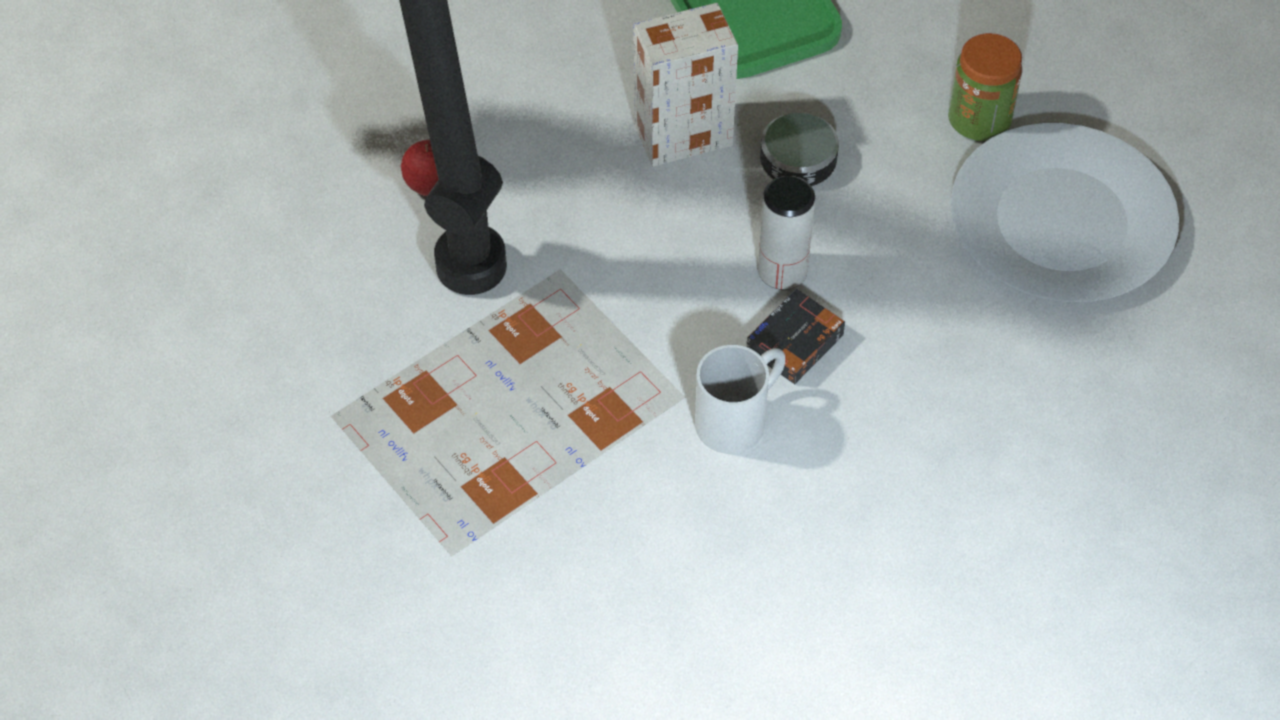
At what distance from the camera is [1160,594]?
7.074 feet

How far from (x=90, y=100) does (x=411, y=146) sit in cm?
39.0

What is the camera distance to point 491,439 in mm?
2256

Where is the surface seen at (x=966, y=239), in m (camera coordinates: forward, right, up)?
(2.375, 0.349, 0.129)

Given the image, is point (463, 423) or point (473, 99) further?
point (473, 99)

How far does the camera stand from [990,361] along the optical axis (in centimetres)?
230.9

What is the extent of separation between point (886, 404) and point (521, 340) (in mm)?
385

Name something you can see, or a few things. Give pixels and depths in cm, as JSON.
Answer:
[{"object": "plate", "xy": [1064, 212], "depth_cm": 241.3}, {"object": "can", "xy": [786, 232], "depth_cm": 227.3}]

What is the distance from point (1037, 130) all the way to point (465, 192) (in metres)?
0.660

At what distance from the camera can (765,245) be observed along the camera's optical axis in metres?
2.310

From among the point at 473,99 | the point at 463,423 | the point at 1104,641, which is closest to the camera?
the point at 1104,641

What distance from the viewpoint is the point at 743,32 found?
256.1 cm

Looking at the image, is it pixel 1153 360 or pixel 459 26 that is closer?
pixel 1153 360

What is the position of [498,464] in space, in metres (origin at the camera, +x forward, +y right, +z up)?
(2.239, -0.142, -0.105)

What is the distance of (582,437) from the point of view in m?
2.257

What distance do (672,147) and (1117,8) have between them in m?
0.568

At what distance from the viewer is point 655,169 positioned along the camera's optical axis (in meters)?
2.452

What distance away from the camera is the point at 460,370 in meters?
2.303
